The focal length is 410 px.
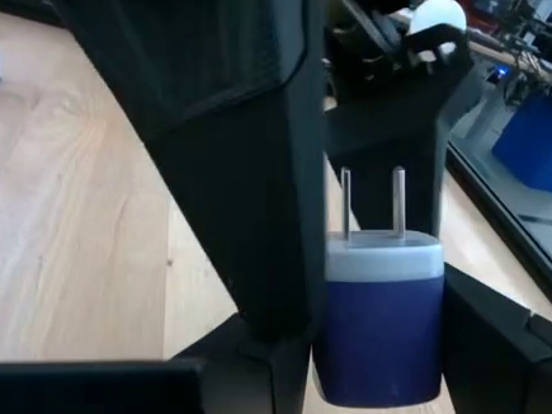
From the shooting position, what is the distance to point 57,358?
7.22 inches

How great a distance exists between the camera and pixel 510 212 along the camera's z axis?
381 mm

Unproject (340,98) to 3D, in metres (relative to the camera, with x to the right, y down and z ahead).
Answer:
(0.024, -0.040, 0.148)

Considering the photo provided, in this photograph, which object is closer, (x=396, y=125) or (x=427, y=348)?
(x=427, y=348)

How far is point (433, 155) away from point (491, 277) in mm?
245

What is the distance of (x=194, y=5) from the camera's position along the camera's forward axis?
0.192 feet

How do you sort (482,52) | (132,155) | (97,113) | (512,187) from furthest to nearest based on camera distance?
(512,187) > (482,52) > (97,113) > (132,155)

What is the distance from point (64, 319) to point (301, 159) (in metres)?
0.179

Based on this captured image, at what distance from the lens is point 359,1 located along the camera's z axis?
0.401 ft

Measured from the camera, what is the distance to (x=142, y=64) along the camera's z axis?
0.209 ft

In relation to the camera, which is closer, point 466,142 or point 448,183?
point 448,183

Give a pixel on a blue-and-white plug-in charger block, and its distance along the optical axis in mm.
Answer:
(383,310), 81 mm

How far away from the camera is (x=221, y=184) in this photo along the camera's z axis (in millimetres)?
63

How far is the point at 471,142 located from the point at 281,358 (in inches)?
128.79

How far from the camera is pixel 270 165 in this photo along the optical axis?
5.9cm

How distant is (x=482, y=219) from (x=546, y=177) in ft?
9.739

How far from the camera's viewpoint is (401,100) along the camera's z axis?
133 mm

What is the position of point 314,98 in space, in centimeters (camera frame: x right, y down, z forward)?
(0.6, -1.7, 6.2)
